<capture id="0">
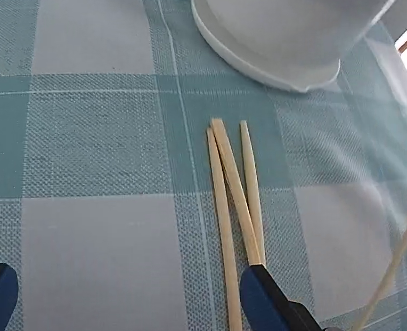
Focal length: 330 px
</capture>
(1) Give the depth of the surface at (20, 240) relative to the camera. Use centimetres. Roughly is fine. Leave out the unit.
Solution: 12
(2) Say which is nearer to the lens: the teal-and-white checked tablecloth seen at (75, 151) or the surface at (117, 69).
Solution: teal-and-white checked tablecloth seen at (75, 151)
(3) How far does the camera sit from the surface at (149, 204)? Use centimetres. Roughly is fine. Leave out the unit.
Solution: 15
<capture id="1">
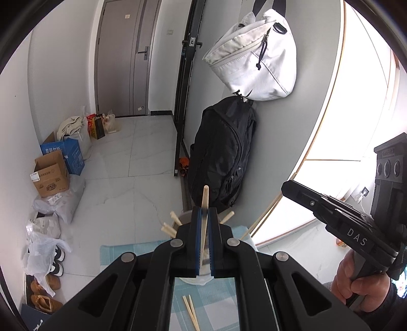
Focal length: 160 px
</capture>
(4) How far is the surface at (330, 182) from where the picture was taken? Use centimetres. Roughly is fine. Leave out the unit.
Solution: 57
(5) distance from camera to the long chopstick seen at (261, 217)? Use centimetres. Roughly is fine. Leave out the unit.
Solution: 49
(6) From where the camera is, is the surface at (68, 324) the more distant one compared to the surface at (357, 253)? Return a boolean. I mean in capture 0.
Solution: false
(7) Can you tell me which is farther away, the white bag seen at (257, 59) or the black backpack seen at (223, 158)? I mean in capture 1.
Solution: black backpack
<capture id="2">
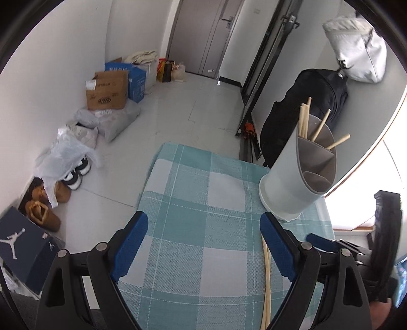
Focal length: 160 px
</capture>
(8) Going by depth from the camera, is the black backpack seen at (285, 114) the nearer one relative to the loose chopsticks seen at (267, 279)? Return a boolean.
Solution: false
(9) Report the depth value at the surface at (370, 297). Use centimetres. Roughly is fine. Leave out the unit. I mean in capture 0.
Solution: 17
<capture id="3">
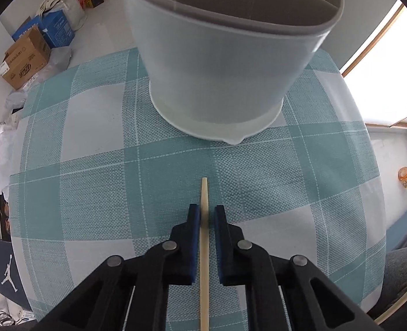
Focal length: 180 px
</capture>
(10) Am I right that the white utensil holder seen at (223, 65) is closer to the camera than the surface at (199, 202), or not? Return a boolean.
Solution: true
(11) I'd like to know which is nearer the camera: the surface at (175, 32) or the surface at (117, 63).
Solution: surface at (175, 32)
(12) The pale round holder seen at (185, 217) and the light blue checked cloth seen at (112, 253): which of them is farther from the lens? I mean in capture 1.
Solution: light blue checked cloth
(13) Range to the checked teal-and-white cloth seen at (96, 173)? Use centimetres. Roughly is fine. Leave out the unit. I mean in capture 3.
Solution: 13
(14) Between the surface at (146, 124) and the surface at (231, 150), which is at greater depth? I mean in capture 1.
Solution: surface at (146, 124)
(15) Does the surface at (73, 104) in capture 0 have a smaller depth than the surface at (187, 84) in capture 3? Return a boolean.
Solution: false
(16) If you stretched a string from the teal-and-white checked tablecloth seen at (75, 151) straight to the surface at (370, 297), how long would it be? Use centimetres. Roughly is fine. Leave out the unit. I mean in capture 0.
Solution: 19
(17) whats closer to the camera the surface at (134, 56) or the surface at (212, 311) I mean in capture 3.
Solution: surface at (212, 311)
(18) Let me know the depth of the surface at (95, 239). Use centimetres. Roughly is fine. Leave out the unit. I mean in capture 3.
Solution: 11
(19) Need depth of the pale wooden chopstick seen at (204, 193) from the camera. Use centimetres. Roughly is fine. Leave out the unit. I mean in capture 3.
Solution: 13
